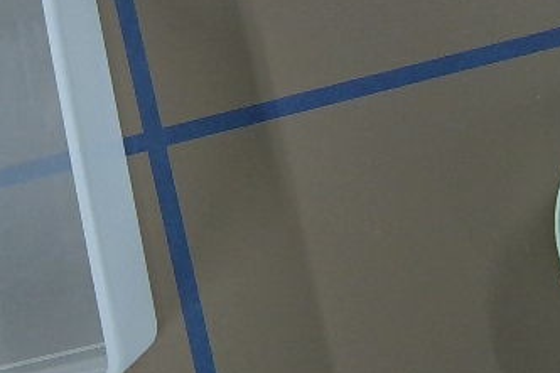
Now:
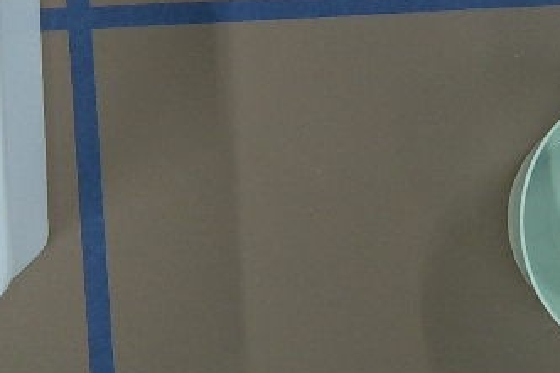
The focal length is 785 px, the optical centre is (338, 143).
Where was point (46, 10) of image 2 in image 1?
[127, 138]
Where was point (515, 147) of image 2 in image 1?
[552, 180]
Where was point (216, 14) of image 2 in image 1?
[267, 113]
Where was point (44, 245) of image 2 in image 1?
[155, 334]
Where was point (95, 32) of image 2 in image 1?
[169, 149]
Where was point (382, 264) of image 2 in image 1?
[448, 306]
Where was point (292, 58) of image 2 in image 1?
[337, 138]
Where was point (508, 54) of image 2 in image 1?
[529, 98]
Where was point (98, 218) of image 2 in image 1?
[196, 305]
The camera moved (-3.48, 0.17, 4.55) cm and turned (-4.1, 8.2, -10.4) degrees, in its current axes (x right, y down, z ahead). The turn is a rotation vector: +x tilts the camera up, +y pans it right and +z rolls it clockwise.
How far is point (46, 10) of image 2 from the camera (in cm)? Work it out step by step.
Match in image 1: (127, 138)
Lens distortion: small
With the camera's turn undone = (127, 138) rotated by (4.1, -8.2, 10.4) degrees = (10, 29)
Disparity in x = 10 - 46 = -36 px
Pixels from centre = 10 - 338 = -328 px
Depth = (focal length · move right - pixels from centre · move ahead) / disparity = (785 · (-3.48) - (-328) · 4.55) / (-36) = (-2731.8 - (-1492.4)) / (-36) = -1239.4 / (-36) = 34.4 cm
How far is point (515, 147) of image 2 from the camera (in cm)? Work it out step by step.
Match in image 1: (552, 180)
Lens distortion: small
With the camera's turn undone = (552, 180) rotated by (4.1, -8.2, 10.4) degrees = (430, 151)
Disparity in x = 430 - 515 = -85 px
Pixels from centre = 430 - 338 = 92 px
Depth = (focal length · move right - pixels from centre · move ahead) / disparity = (785 · (-3.48) - 92 · 4.55) / (-85) = (-2731.8 - 418.6) / (-85) = -3150.4 / (-85) = 37.1 cm
